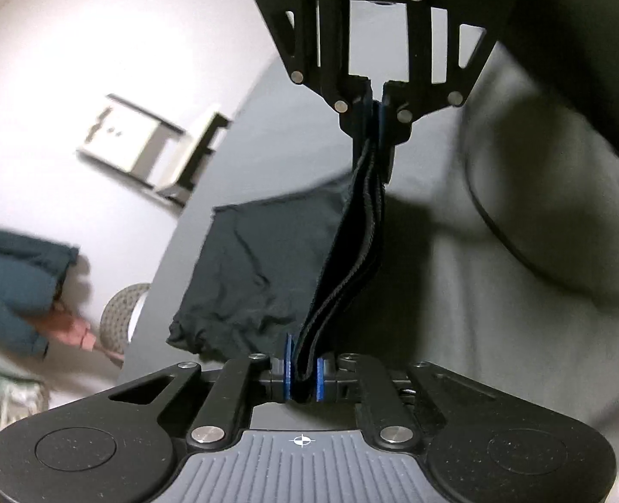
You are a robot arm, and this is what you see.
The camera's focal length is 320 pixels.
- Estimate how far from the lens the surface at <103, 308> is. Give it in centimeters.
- 141.8 cm
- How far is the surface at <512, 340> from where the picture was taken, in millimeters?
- 151 mm
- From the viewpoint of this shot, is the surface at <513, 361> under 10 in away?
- yes
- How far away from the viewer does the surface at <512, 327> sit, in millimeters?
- 155 mm
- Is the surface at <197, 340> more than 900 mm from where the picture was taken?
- no
